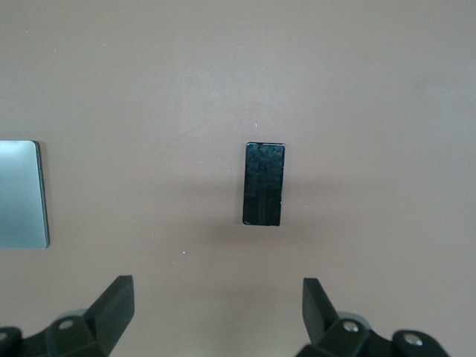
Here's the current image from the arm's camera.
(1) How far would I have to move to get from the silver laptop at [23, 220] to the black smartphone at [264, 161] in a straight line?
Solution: 19.0 in.
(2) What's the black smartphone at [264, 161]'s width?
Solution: 2.7 in.
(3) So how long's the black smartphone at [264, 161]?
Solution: 6.2 in.
